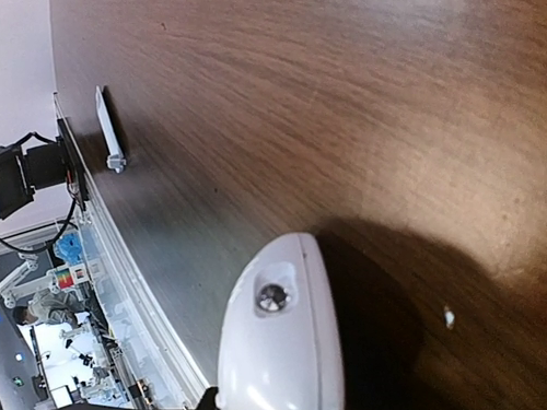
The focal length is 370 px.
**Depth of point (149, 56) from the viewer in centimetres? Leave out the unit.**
13.7

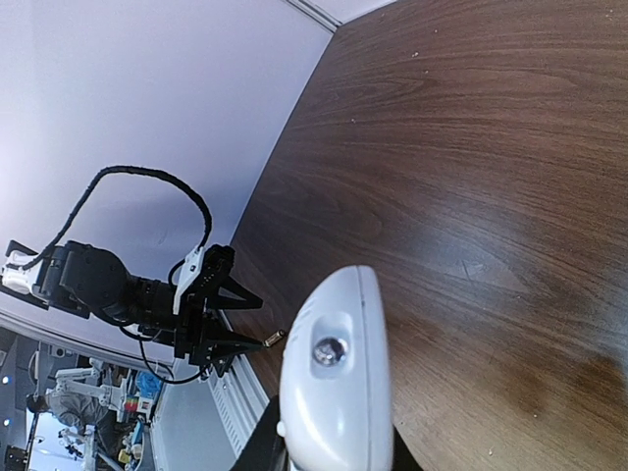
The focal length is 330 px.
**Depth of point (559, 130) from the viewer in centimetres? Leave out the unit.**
21.9

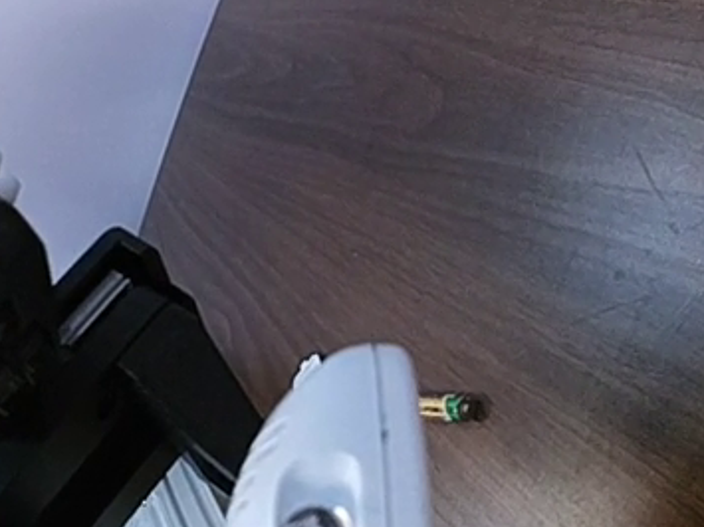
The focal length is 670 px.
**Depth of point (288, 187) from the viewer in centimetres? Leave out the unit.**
41.8

